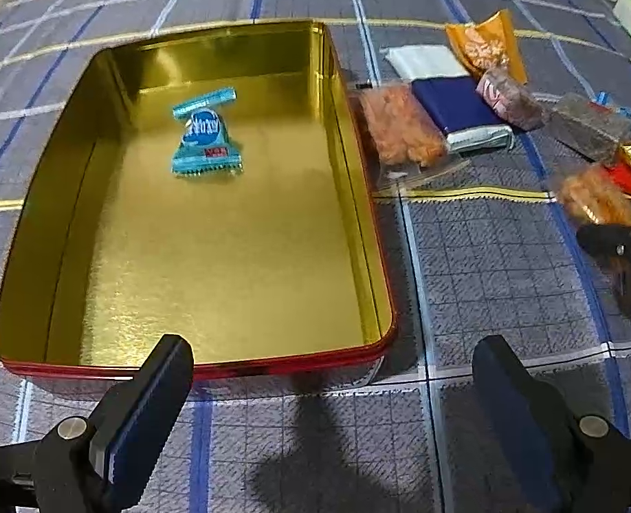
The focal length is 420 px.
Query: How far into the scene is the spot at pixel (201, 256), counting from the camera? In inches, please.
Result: I'd estimate 8.8 in.
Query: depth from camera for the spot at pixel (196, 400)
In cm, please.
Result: 18.3 cm, roughly.
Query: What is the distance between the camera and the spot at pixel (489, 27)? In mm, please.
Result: 272 mm or so.
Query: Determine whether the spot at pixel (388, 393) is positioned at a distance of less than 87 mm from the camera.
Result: no
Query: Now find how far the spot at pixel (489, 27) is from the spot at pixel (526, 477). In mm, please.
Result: The distance is about 315 mm.
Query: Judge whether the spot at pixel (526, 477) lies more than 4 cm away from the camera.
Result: yes
